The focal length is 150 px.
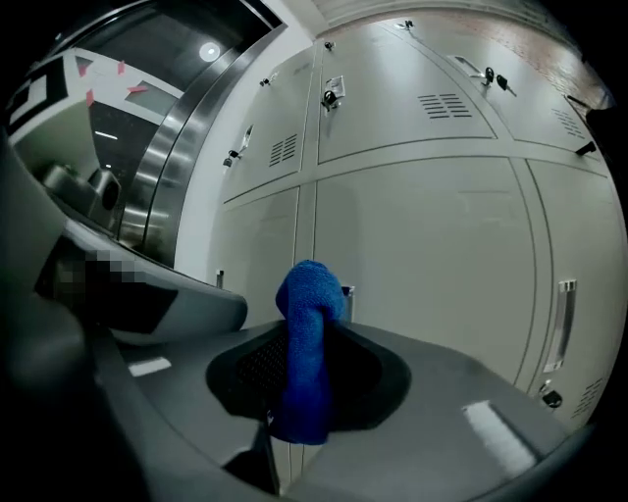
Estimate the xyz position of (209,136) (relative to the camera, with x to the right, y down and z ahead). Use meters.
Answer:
(-0.329, -0.356, 0.343)

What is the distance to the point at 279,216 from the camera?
0.781 ft

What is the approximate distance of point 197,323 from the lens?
54 mm

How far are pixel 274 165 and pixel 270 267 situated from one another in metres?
0.204

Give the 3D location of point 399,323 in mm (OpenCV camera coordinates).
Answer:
(87, 75, 129)

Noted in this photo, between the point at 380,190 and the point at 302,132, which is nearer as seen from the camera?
the point at 380,190

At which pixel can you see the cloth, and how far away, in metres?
(306, 377), 0.072 metres

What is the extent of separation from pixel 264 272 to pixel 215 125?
526mm

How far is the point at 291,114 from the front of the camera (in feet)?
0.919

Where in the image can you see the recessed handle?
(561,314)

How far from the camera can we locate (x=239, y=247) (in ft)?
0.940

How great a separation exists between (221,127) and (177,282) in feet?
1.959

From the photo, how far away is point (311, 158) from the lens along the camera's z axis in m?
0.222

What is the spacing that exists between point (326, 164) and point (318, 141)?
59 millimetres

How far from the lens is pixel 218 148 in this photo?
1.251 ft

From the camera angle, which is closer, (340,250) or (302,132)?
(340,250)

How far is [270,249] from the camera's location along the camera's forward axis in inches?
9.34

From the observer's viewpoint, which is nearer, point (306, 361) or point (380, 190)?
point (306, 361)

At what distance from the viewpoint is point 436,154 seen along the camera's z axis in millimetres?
127
